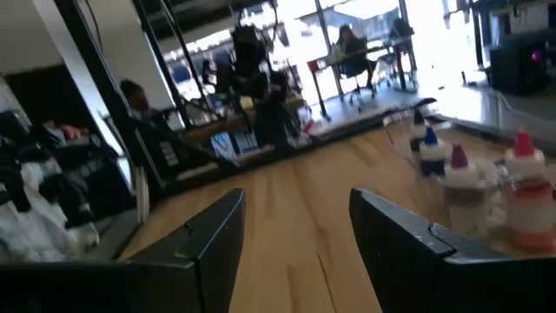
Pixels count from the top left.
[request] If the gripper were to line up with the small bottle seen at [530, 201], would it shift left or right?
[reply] right
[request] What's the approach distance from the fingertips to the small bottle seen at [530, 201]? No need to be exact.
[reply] roughly 5 in
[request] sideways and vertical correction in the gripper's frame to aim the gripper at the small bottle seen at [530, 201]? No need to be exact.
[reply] right 9 in and down 3 in
